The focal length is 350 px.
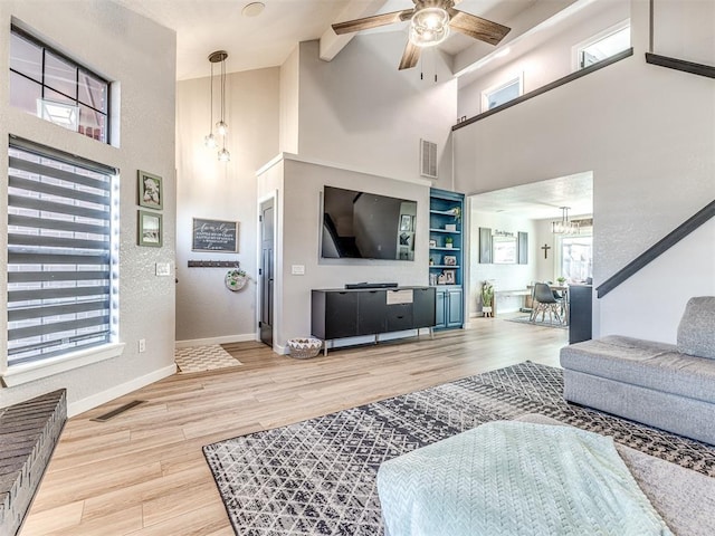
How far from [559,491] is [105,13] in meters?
4.41

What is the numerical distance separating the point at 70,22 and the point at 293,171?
2.44 meters

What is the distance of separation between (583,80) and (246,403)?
19.1 feet

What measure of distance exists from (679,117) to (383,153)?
3734mm

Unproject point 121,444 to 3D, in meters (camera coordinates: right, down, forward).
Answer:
(-1.54, 1.16, 2.29)

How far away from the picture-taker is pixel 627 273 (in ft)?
13.5

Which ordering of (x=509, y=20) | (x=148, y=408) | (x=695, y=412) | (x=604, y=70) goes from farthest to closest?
1. (x=509, y=20)
2. (x=604, y=70)
3. (x=148, y=408)
4. (x=695, y=412)

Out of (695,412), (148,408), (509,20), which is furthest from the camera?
(509,20)

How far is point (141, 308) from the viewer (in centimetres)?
336

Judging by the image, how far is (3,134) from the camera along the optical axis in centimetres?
224

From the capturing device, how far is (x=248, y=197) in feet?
17.9

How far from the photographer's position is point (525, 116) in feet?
18.3

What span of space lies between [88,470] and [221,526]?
1.02 meters

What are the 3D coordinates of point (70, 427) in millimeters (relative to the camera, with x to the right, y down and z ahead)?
(-2059, 1144, 2520)

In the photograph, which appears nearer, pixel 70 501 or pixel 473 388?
pixel 70 501

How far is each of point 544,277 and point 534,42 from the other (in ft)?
18.9

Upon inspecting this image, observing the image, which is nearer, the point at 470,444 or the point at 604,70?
the point at 470,444

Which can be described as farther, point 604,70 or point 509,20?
point 509,20

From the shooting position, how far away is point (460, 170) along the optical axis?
6.67m

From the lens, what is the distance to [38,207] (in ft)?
8.26

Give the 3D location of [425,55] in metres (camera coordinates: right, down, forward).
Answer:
(1.24, -3.89, 6.41)

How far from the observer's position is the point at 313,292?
4.78 m

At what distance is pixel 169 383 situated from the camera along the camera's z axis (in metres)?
3.44
